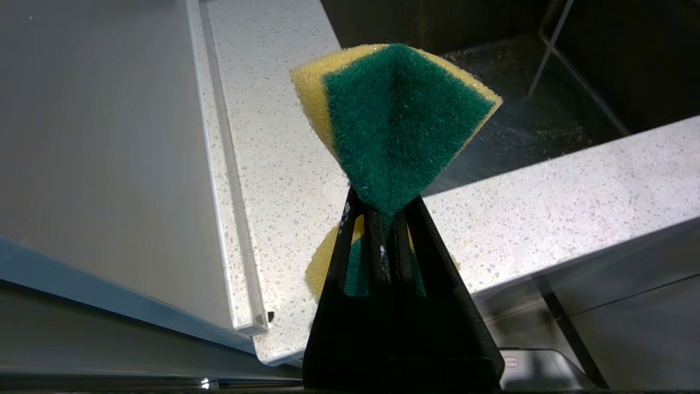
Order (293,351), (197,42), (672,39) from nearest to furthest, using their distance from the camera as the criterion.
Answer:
(293,351) → (197,42) → (672,39)

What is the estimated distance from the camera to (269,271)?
12.81 inches

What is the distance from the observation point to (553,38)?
2.478 feet

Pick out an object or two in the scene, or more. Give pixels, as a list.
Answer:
- sponge (396, 117)

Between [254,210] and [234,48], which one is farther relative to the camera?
[234,48]

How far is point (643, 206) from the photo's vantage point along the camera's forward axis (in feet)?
1.107

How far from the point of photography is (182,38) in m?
0.389

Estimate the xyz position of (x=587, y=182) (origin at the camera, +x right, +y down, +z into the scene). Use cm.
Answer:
(23.5, -2.0, 35.1)

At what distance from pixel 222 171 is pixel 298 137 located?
9.9 centimetres

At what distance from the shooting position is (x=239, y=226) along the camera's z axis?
0.310 m

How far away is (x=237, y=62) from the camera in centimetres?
46.0

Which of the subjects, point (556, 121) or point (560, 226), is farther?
point (556, 121)

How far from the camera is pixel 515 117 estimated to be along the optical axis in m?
0.694

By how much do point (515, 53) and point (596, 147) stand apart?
1.599 ft

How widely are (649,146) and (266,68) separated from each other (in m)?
0.444

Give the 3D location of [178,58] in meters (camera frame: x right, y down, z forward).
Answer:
(-0.171, -0.143, 0.349)

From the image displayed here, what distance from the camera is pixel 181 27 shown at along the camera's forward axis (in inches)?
15.47
